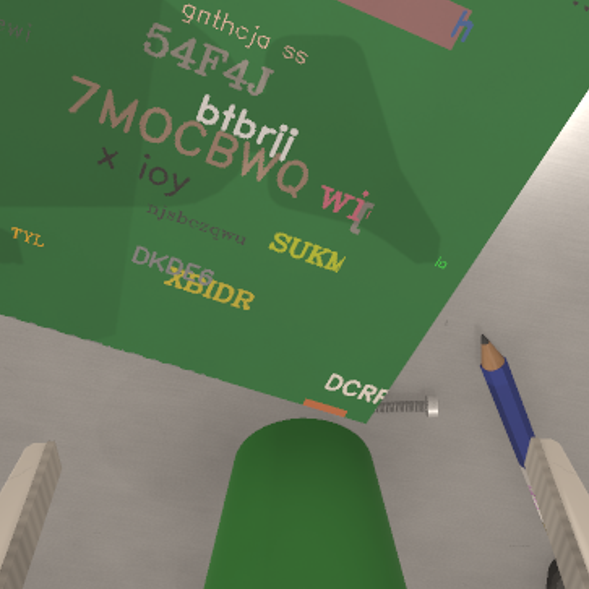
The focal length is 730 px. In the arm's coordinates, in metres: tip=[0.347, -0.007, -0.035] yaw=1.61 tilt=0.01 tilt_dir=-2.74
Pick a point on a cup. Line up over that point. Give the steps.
Cup: at (304, 536)
Spot straight below the gripper: (294, 293)
Gap right in the image ≈ 0.002 m
Gap up in the image ≈ -0.070 m
Image right, in the arm's axes = (cos(yaw), sin(yaw)) = (cos(1.61), sin(1.61)) = (-0.039, 0.999)
Image up, in the arm's axes = (-sin(yaw), cos(yaw)) = (-0.999, -0.039)
Move = gap right * image right + gap up * image up = 0.002 * (-0.039, 0.999) + (-0.070) * (-0.999, -0.039) = (0.070, 0.005) m
Target = tip + move = (0.347, -0.007) + (0.070, 0.005) = (0.417, -0.002) m
Length of the move = sqrt(0.070^2 + 0.005^2) = 0.070 m
Already lined up (within 0.02 m)? 0.070 >= 0.02, so no
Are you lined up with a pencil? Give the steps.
Pencil: at (508, 404)
Spot straight below the gripper: (294, 293)
Gap right in the image ≈ 0.072 m
Gap up in the image ≈ -0.062 m
Image right, in the arm's axes = (cos(yaw), sin(yaw)) = (cos(1.61), sin(1.61)) = (-0.039, 0.999)
Image up, in the arm's axes = (-sin(yaw), cos(yaw)) = (-0.999, -0.039)
Move = gap right * image right + gap up * image up = 0.072 * (-0.039, 0.999) + (-0.062) * (-0.999, -0.039) = (0.059, 0.074) m
Target = tip + move = (0.347, -0.007) + (0.059, 0.074) = (0.406, 0.067) m
Length of the move = sqrt(0.059^2 + 0.074^2) = 0.095 m
Lined up (within 0.02 m)? 0.095 >= 0.02, so no
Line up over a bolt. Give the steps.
Bolt: at (412, 406)
Spot straight below the gripper: (294, 293)
Gap right in the image ≈ 0.040 m
Gap up in the image ≈ -0.066 m
Image right, in the arm's axes = (cos(yaw), sin(yaw)) = (cos(1.61), sin(1.61)) = (-0.039, 0.999)
Image up, in the arm's axes = (-sin(yaw), cos(yaw)) = (-0.999, -0.039)
Move = gap right * image right + gap up * image up = 0.040 * (-0.039, 0.999) + (-0.066) * (-0.999, -0.039) = (0.064, 0.043) m
Target = tip + move = (0.347, -0.007) + (0.064, 0.043) = (0.411, 0.036) m
Length of the move = sqrt(0.064^2 + 0.043^2) = 0.077 m
Already lined up (within 0.02 m)? 0.077 >= 0.02, so no
